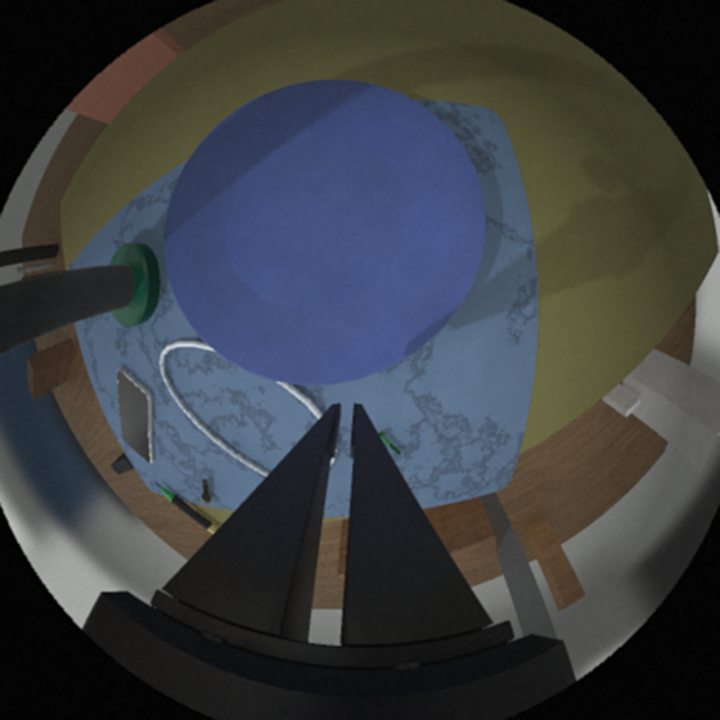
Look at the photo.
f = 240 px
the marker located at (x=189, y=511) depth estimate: 27.7 cm
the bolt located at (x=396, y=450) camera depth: 21.7 cm
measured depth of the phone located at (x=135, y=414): 21.8 cm
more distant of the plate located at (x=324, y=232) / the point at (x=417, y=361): the point at (x=417, y=361)
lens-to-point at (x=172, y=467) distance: 25.6 cm
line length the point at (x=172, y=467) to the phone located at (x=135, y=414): 9.7 cm
